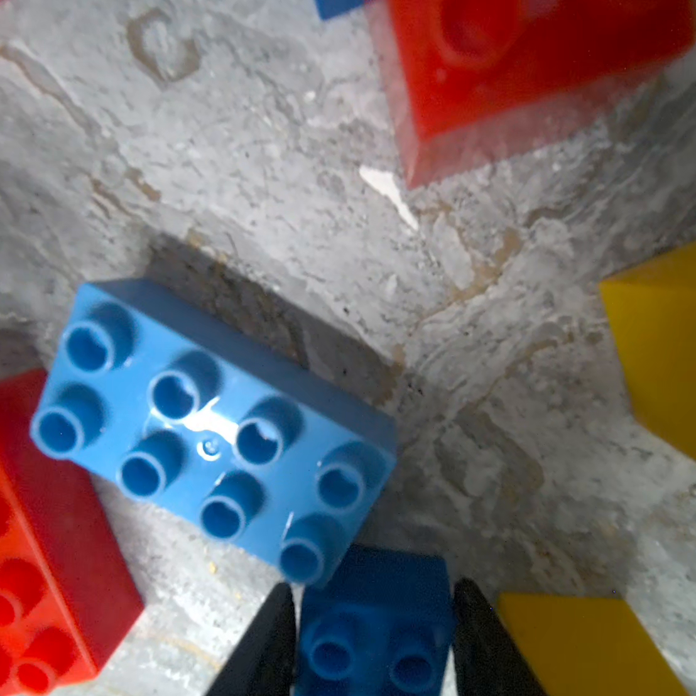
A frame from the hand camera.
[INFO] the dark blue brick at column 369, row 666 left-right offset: left by 0.2 cm
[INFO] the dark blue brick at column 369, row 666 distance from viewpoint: 8.6 cm
